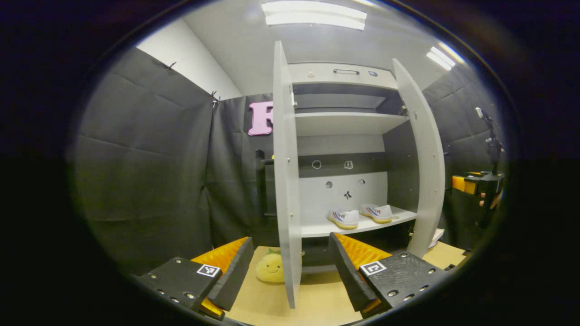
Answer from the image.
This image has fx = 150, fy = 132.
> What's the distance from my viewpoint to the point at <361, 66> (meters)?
0.490 m
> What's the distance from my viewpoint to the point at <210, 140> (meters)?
1.130 m
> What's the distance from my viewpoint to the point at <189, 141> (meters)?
0.871 m
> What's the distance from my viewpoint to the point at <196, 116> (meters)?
0.958 m
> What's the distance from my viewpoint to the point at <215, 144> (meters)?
1.123 m
